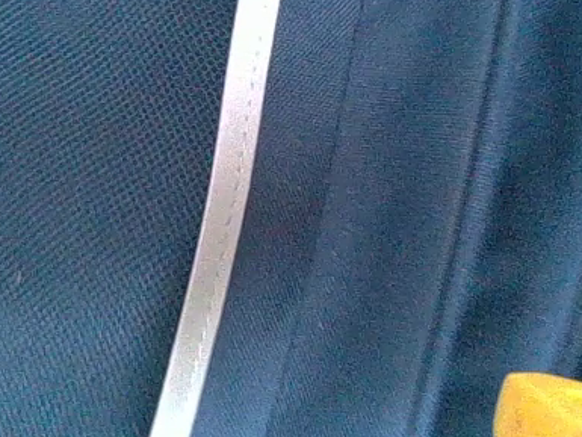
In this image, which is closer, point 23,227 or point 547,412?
point 547,412

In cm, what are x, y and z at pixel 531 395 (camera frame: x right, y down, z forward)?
(3.4, 2.5, 9.0)

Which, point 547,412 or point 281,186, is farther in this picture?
point 281,186

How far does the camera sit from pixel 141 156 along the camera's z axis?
0.155 meters

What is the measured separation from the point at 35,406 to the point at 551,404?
127 mm

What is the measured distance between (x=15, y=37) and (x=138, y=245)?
0.068 m

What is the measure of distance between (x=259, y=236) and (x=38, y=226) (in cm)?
6.3

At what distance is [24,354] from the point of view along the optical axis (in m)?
0.155

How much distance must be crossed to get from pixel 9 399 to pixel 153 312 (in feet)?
0.151

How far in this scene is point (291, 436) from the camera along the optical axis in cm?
14.6

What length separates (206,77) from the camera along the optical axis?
0.154m

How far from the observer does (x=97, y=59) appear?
15.3 centimetres

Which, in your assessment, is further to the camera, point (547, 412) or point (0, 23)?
point (0, 23)

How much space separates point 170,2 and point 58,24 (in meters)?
0.032

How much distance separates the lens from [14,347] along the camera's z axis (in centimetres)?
15.5

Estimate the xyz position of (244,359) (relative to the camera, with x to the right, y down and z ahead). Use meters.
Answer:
(-0.011, 0.033, 0.142)

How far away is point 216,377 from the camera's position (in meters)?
0.142

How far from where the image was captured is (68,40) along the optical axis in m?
0.153

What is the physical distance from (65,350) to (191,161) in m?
0.060

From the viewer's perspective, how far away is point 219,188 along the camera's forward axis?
138 mm

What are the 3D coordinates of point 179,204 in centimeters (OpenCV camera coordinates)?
(-3.0, -0.4, 15.5)
